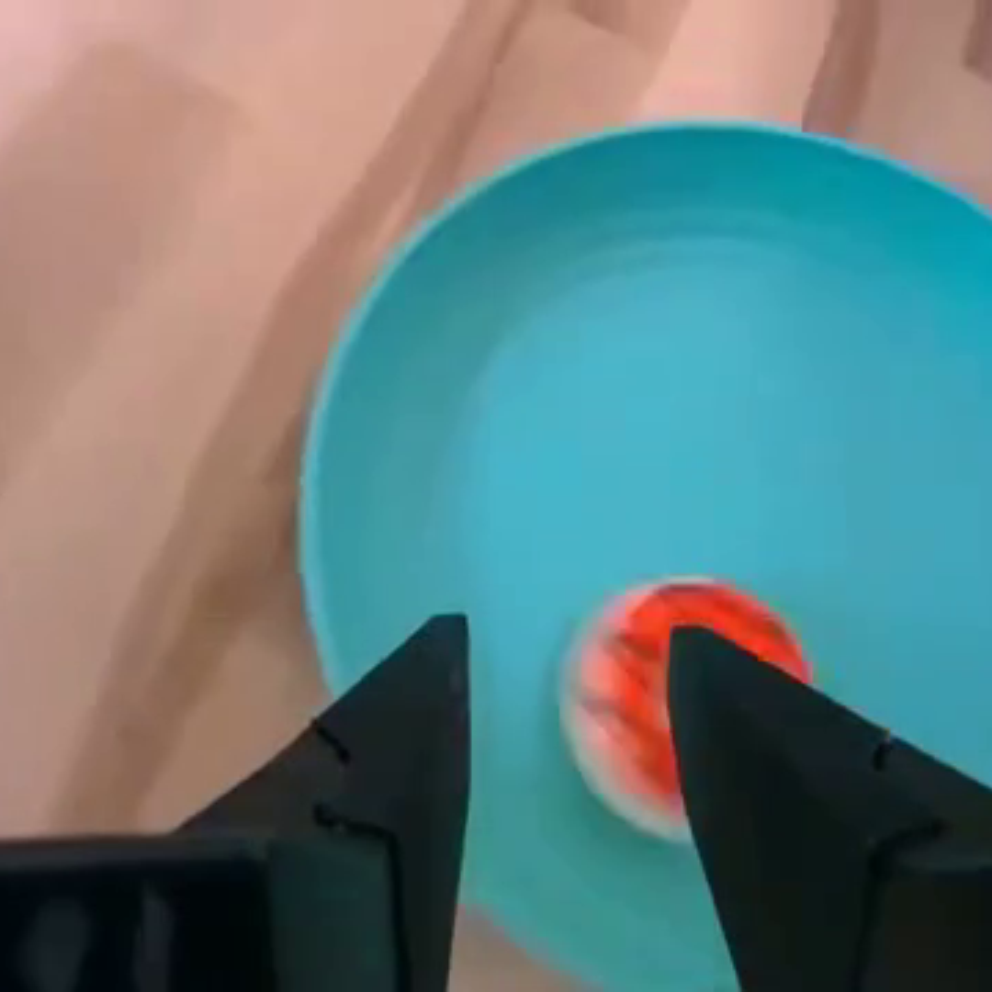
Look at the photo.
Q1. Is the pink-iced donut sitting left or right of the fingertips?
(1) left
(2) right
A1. (2) right

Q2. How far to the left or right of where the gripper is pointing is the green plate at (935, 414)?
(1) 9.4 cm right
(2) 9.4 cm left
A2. (1) 9.4 cm right

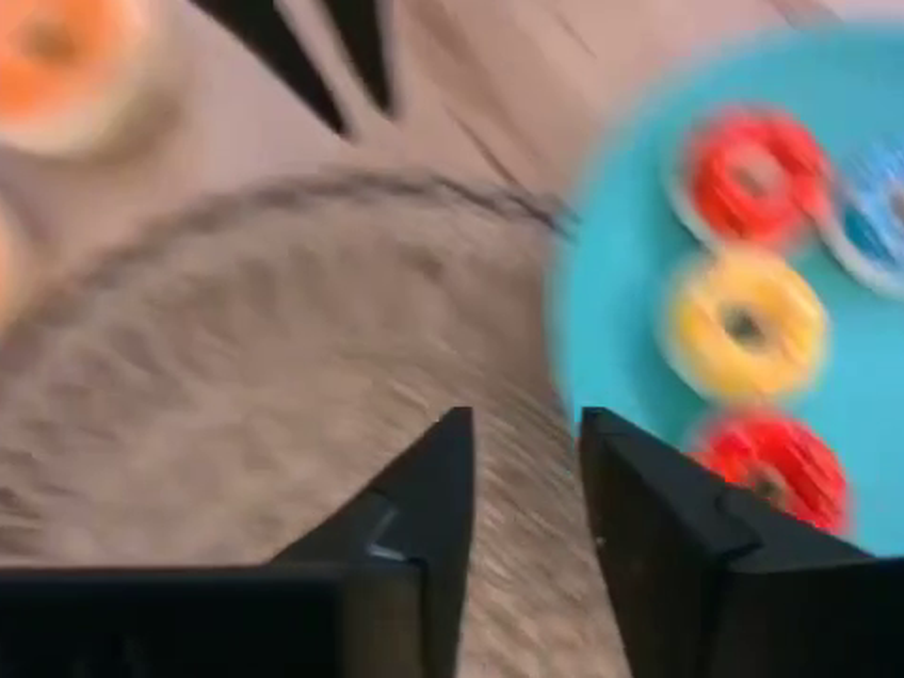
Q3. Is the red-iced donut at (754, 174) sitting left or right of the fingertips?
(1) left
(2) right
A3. (2) right

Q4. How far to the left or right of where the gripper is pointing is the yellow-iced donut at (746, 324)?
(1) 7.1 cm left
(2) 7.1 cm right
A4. (2) 7.1 cm right

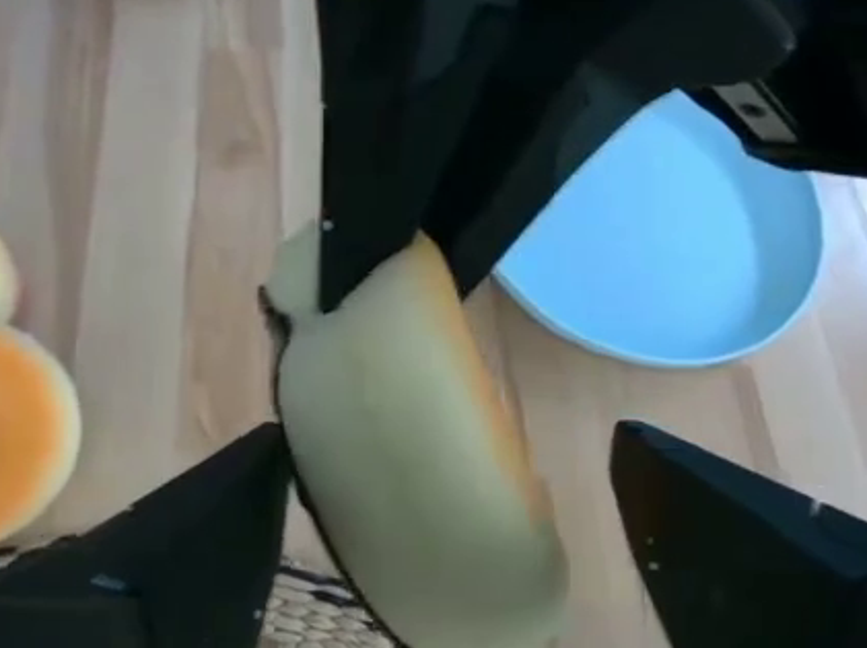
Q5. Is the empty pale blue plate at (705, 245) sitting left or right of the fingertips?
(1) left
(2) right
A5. (2) right

